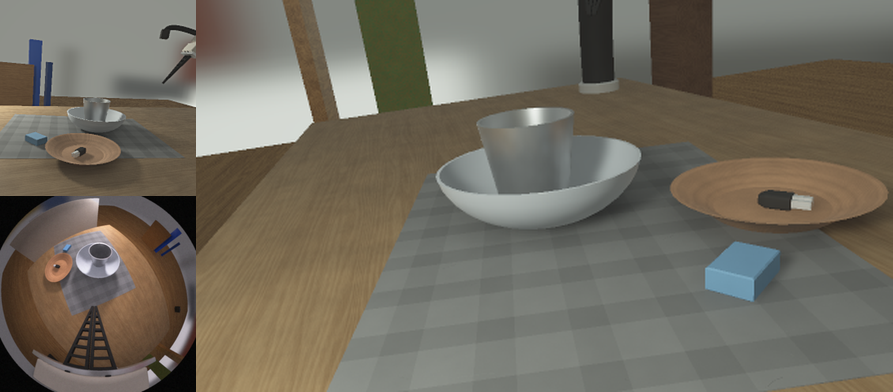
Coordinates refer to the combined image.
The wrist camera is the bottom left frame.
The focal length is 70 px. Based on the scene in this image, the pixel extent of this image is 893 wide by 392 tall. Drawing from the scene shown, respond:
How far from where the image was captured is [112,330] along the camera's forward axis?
0.28 m

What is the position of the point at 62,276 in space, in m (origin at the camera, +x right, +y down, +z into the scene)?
(-0.169, -0.083, 0.274)

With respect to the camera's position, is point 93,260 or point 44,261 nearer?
point 93,260

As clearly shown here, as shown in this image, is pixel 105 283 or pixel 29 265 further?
pixel 29 265

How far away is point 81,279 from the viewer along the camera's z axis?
11.49 inches

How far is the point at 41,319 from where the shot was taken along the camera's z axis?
860mm

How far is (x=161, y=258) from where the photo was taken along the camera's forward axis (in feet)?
3.80

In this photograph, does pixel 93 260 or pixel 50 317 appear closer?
pixel 93 260

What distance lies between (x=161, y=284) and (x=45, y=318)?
79.35 inches

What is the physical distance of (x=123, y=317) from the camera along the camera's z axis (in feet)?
0.96

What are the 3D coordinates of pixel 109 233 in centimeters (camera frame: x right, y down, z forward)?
(8.2, -42.1, 32.7)

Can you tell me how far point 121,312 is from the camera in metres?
0.29

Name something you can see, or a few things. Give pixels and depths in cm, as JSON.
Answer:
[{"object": "bowl", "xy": [94, 270], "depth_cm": 29.4}, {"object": "plate", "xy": [60, 272], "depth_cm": 28.4}, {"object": "block", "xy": [67, 248], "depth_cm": 28.2}, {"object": "cup", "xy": [100, 253], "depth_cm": 27.2}, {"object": "plug", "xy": [56, 266], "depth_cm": 27.2}]

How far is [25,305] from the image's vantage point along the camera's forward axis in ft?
2.76

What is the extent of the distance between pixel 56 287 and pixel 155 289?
578 mm

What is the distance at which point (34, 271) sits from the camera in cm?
27.7

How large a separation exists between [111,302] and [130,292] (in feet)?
0.35

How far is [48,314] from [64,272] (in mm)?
233
